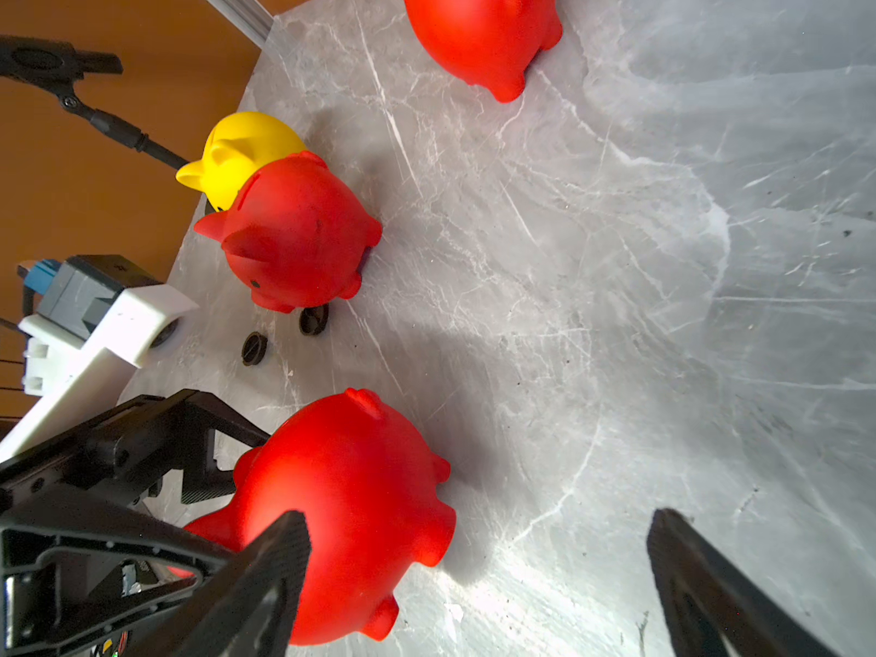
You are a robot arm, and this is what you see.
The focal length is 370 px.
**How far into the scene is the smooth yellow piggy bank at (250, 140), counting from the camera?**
34.8cm

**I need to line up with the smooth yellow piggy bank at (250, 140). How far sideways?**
21.8cm to the left

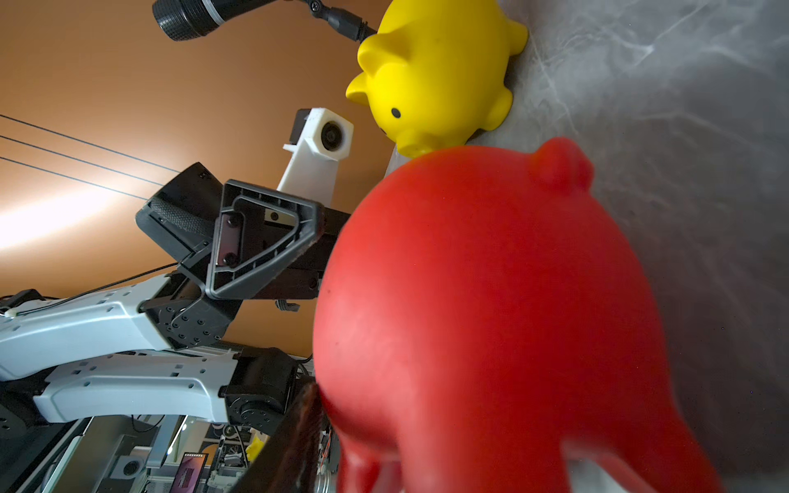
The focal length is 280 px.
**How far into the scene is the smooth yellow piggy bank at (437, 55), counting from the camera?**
17.0cm

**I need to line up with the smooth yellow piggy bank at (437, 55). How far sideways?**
3.0cm to the right

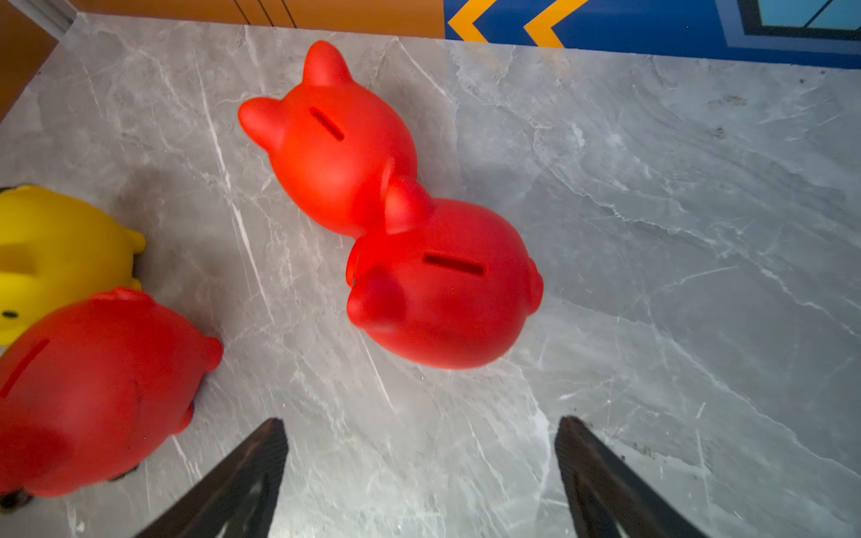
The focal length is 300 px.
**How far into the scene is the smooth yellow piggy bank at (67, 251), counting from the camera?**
23.6cm

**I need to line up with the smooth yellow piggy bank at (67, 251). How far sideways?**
27.8cm to the left

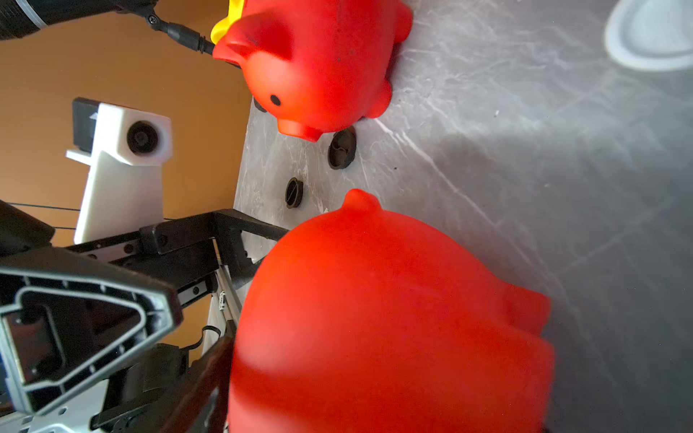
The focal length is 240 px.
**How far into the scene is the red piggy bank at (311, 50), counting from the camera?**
13.4cm

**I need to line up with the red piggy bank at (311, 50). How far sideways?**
1.6cm to the left

